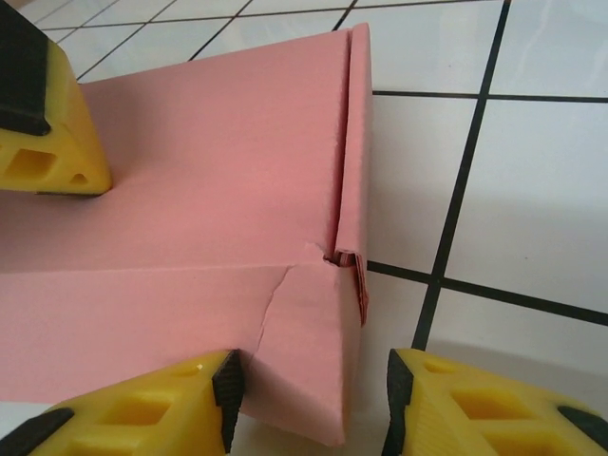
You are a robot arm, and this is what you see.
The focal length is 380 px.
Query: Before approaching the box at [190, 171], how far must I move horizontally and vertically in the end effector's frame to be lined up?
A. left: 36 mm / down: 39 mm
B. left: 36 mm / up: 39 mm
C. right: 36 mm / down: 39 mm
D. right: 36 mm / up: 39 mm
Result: B. left: 36 mm / up: 39 mm
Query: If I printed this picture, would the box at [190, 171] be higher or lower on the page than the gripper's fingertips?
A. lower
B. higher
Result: B. higher
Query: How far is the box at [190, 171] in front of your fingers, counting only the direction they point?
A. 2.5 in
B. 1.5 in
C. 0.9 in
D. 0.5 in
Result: B. 1.5 in
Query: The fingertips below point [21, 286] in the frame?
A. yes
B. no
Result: A. yes
